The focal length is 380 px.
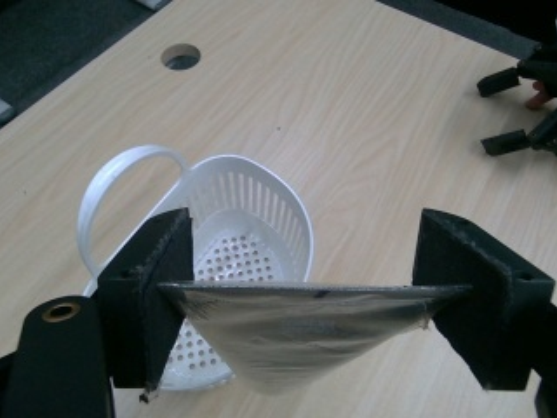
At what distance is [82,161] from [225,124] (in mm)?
157

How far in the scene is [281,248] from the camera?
0.332 metres

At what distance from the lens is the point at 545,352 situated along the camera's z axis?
0.069 meters

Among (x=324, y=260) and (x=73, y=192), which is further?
(x=73, y=192)

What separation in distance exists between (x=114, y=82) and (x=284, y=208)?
30.3cm

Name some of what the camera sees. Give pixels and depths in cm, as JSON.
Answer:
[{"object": "basket", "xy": [251, 229], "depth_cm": 35.1}]

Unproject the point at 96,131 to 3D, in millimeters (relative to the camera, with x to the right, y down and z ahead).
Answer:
(-203, -87, 417)

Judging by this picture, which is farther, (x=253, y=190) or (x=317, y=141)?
(x=317, y=141)

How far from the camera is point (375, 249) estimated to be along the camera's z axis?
0.359m

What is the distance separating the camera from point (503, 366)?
0.071m

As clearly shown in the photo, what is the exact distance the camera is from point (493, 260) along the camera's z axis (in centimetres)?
7.3

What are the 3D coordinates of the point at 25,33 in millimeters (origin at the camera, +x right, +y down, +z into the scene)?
(-1004, -693, 1467)

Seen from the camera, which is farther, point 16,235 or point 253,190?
point 16,235

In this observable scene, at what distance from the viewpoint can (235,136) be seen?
418 millimetres

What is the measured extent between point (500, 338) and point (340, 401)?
260 millimetres

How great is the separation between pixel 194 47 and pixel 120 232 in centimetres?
26.8

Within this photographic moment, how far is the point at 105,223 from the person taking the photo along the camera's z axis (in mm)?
364

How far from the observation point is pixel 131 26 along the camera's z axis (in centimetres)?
150.3
